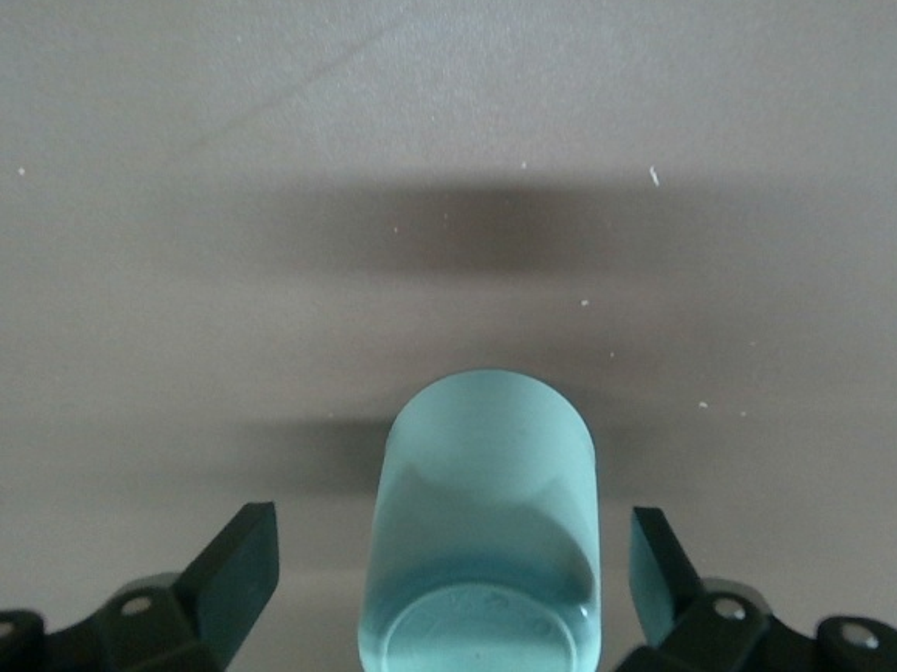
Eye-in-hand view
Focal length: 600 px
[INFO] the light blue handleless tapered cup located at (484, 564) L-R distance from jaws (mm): right 7
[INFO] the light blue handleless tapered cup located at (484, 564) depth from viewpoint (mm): 125
